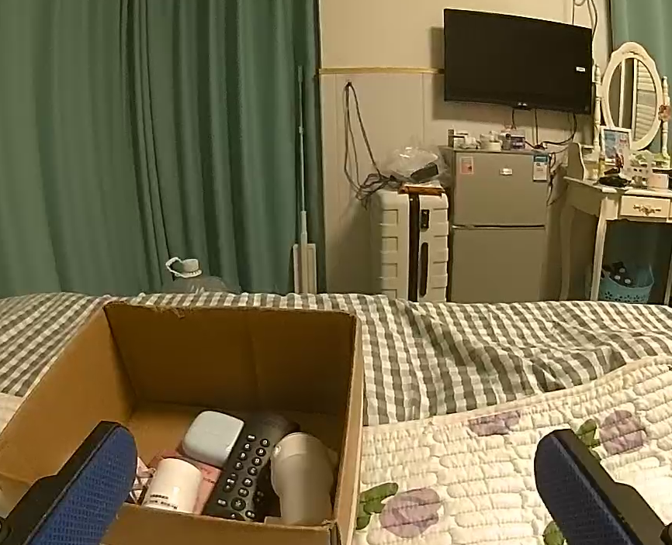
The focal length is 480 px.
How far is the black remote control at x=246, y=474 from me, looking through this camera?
Estimated at 32.4 cm.

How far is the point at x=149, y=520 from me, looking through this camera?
Estimated at 20.7 cm.

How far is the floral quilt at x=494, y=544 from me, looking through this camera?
Estimated at 27.4 cm.

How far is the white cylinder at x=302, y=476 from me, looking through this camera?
Estimated at 28.6 cm.

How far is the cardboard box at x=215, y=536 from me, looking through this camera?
Estimated at 20.7 cm.

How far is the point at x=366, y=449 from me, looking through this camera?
Estimated at 37.3 cm.

